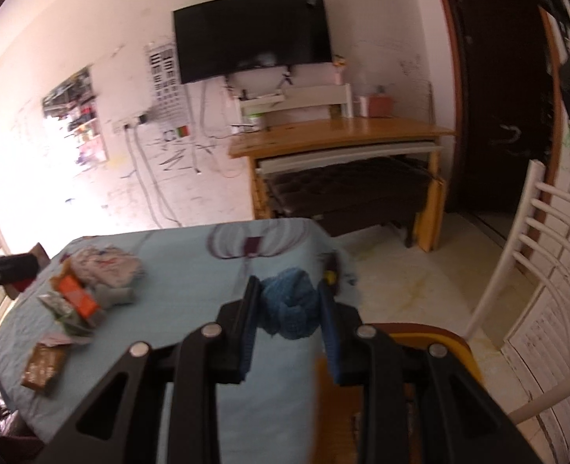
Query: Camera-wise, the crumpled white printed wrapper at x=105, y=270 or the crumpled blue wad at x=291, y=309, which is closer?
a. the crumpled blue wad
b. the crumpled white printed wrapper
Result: a
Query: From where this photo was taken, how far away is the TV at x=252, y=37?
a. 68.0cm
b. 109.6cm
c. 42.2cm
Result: b
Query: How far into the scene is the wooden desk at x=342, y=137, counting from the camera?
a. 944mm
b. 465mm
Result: a
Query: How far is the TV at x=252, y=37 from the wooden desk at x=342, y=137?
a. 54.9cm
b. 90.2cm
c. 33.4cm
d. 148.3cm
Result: b
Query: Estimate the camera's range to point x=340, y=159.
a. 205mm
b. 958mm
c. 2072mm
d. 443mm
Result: b
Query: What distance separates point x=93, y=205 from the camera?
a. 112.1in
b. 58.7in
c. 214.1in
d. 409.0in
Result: b
